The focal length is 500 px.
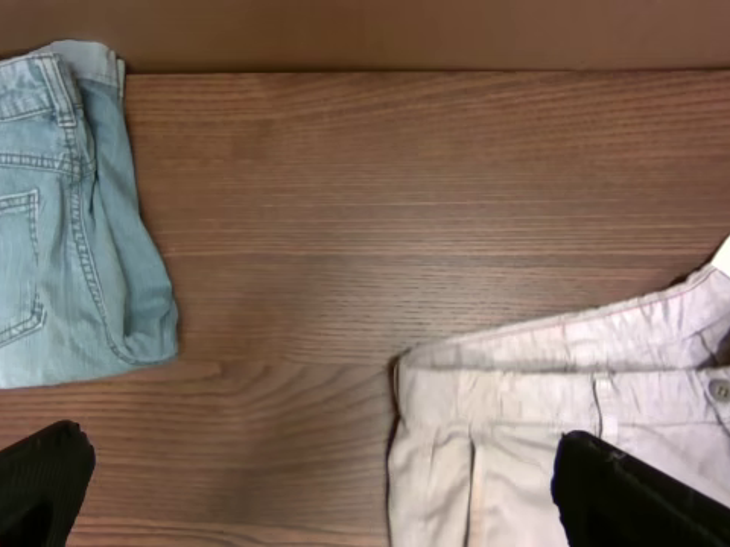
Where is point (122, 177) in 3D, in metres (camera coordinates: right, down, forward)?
(-0.200, -0.080, 0.391)

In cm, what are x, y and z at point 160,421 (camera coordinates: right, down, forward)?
(-16.3, 11.8, 37.9)

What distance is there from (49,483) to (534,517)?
1.245ft

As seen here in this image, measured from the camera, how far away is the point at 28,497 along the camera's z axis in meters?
0.072

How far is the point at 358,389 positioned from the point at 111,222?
0.775 feet

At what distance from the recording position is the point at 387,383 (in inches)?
15.40

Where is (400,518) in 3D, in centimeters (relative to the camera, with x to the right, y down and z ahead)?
(2.6, 18.5, 37.4)

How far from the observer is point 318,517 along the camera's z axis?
372mm

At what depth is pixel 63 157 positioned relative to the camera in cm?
35.3

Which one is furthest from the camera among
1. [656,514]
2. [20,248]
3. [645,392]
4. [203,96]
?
[203,96]

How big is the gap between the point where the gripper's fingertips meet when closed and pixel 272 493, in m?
0.316

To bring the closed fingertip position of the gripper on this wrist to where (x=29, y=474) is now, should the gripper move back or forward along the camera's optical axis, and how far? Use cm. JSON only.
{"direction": "back", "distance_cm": 2.2}

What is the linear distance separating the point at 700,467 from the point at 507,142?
0.955 feet

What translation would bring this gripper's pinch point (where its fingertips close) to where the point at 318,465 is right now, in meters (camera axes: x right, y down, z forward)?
(-0.027, 0.114, 0.284)

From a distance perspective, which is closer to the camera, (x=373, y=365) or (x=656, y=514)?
(x=656, y=514)

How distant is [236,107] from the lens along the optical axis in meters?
0.426

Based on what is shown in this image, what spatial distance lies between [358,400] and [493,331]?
120 millimetres

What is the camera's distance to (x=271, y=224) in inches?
16.13

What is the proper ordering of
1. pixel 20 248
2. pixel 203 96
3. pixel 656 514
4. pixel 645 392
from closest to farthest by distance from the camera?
pixel 656 514, pixel 20 248, pixel 645 392, pixel 203 96

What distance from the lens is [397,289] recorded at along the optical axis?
0.404 metres

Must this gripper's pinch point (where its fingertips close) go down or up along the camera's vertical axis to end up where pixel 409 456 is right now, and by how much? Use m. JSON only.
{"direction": "down", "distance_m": 0.107}

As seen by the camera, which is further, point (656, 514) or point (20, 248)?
point (20, 248)

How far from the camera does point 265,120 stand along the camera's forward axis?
0.425 m

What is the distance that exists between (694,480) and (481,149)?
302mm

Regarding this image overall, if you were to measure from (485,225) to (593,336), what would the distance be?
0.396 ft

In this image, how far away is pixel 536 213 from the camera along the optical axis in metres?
0.419
